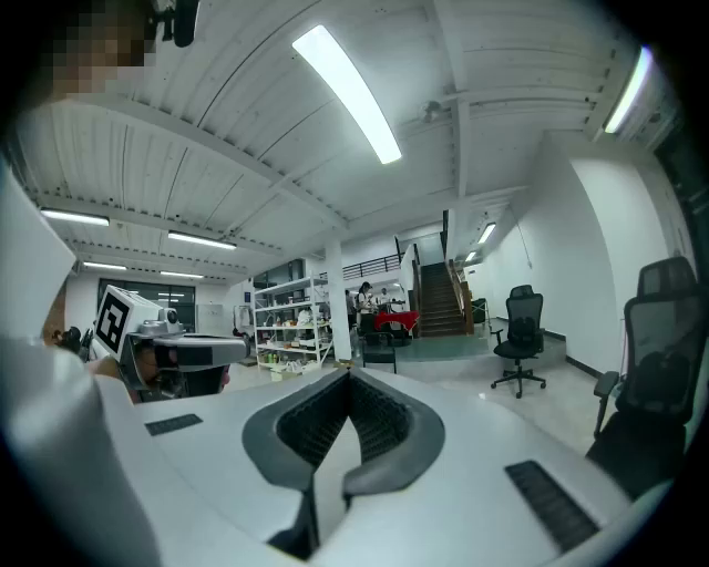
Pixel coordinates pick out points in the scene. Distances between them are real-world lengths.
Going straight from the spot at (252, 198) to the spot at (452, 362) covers 379 centimetres.
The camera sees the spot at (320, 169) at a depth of 178 centimetres.
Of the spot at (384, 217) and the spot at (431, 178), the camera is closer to the spot at (431, 178).
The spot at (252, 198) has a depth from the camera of 205 centimetres.
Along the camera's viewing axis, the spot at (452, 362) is 213 centimetres out.
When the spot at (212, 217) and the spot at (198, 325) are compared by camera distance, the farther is the spot at (198, 325).
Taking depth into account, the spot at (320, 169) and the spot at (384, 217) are 139 centimetres apart.
